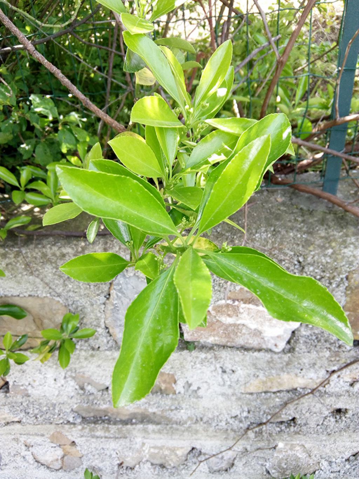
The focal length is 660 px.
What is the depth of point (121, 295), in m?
0.805
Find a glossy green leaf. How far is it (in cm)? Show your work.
Position in the image: (283, 291)
Endpoints: (208, 252), (352, 336)
Size in the image = √((352 - 208)² + (336 - 252)²) = 167 px
Physical size ≈ 10.7 cm
Depth = focal length × physical size / size in the image = 660 × 10.7 / 167 = 42.3 cm
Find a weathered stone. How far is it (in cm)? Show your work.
Position in the image: (242, 324)
Endpoints: (183, 325), (296, 328)
Size in the image = √((296 - 183)² + (328 - 325)²) = 113 px
Physical size ≈ 14.0 cm
Depth = focal length × physical size / size in the image = 660 × 14.0 / 113 = 81.8 cm
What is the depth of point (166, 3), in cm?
51.0
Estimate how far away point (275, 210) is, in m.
0.817
